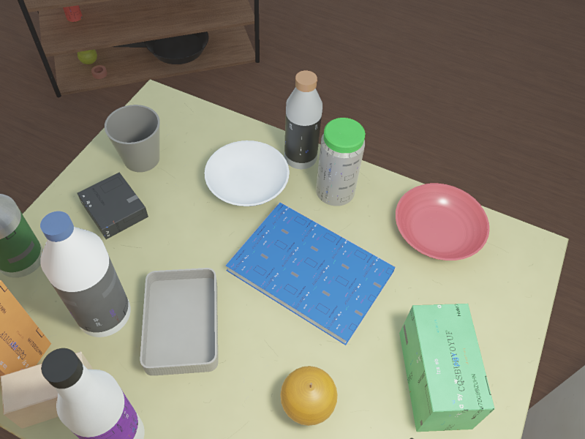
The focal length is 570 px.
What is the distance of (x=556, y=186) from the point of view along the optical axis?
6.081 feet

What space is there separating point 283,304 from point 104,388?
29.0cm

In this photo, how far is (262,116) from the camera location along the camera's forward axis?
198.6cm

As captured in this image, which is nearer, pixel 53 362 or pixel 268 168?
pixel 53 362

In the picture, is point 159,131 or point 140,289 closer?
point 140,289

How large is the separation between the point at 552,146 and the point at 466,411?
1578 millimetres

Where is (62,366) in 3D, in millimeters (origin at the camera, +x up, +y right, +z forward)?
(-124, -194, 478)

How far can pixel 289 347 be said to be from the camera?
0.74m

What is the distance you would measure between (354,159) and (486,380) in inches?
12.95

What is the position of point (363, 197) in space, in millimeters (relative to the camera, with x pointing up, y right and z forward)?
(35, 110, 883)

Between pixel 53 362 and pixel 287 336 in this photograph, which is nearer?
pixel 53 362

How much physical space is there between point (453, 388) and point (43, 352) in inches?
19.77

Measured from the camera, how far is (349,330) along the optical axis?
29.09 inches

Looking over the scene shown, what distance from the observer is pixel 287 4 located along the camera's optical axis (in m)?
2.36

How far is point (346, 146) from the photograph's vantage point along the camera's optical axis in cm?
76.0

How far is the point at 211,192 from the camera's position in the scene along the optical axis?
0.88 m

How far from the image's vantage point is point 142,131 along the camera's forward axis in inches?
35.54

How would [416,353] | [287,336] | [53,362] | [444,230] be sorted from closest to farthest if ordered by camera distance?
1. [53,362]
2. [416,353]
3. [287,336]
4. [444,230]

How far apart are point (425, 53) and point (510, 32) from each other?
15.63 inches

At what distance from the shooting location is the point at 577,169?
189.9cm

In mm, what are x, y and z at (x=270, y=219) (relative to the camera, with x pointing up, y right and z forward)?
(1, -33, 835)

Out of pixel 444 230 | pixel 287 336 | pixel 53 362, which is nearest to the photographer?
pixel 53 362

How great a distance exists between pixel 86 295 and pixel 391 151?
1427 millimetres
